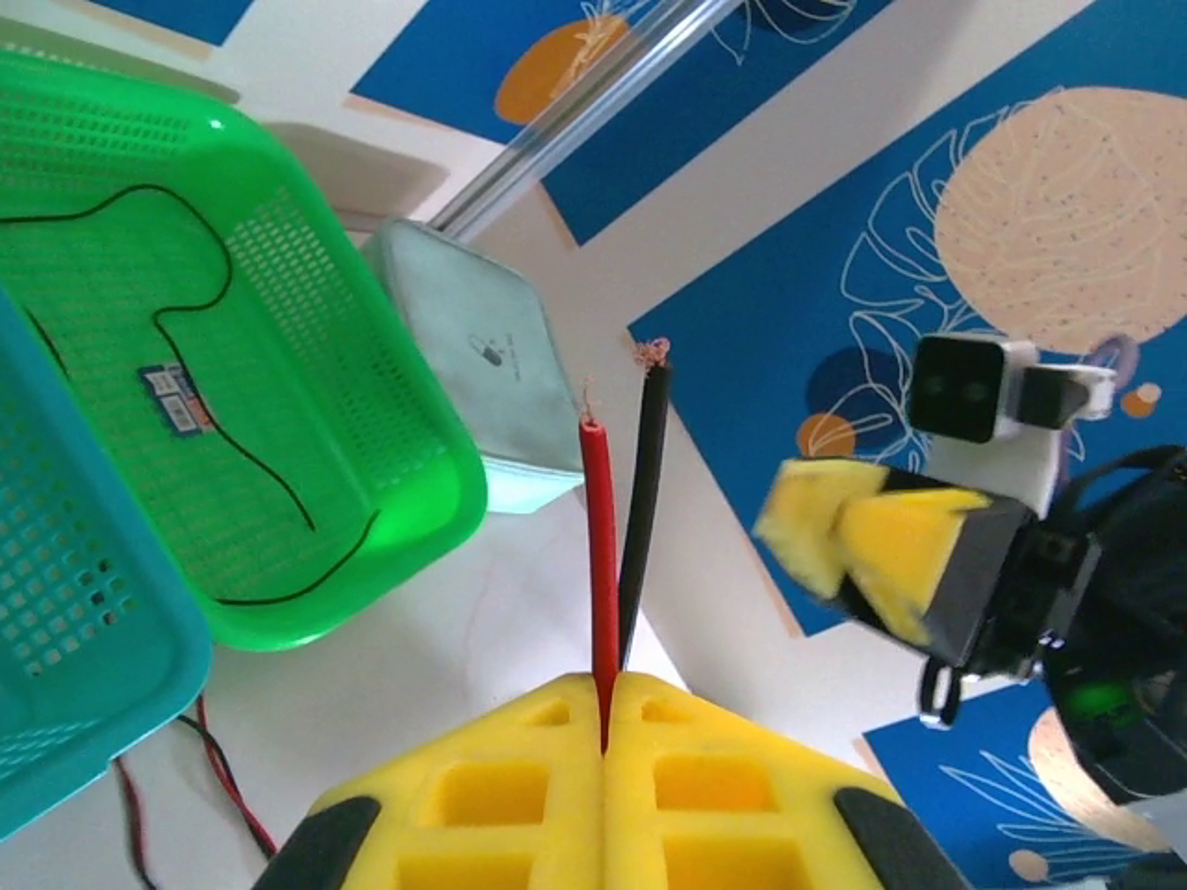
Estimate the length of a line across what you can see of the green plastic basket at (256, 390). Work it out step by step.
Actual size ≈ 36.9 cm
Edge pixels: (57, 63), (378, 595)
Size in the image = √((378 - 57)² + (595 - 63)²) = 621 px
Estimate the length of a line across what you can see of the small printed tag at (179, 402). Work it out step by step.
Actual size ≈ 5.3 cm
Edge pixels: (158, 365), (196, 433)
Size in the image = √((196 - 158)² + (433 - 365)²) = 78 px
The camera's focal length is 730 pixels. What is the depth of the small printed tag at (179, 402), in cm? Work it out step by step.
Distance = focal length × actual size / size in the image = 730 × 5.3 / 78 = 49.6 cm
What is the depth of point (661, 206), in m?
0.823
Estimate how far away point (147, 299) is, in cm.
51.2
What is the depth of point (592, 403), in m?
0.899
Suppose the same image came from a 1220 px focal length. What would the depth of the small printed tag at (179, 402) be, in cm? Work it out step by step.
Distance = focal length × actual size / size in the image = 1220 × 5.3 / 78 = 82.9 cm
